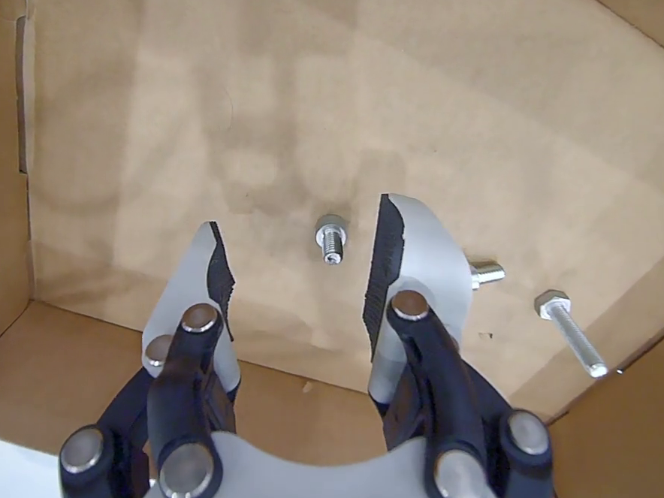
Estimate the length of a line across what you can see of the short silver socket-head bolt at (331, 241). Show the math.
Physical span ≈ 2.0 cm
Opposite edges: (331, 214), (331, 264)
Span in pixels = 264 - 214 = 50 px
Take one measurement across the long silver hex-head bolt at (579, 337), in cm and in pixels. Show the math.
Physical span ≈ 4.0 cm
Opposite edges: (542, 293), (608, 371)
Span in pixels = √((608 - 542)² + (371 - 293)²) = 102 px
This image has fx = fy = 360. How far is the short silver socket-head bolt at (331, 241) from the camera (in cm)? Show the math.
Depth = focal length × physical span / span in pixels = 360 × 2.0 / 50 = 14.4 cm
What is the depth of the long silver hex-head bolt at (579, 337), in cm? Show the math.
Depth = focal length × physical span / span in pixels = 360 × 4.0 / 102 = 14.1 cm
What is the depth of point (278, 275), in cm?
16.2
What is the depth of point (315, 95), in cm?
12.0
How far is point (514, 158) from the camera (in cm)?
12.9
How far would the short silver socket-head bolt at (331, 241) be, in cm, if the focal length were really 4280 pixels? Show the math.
Depth = focal length × physical span / span in pixels = 4280 × 2.0 / 50 = 171.2 cm
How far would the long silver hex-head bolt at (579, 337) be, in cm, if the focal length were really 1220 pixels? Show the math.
Depth = focal length × physical span / span in pixels = 1220 × 4.0 / 102 = 47.8 cm
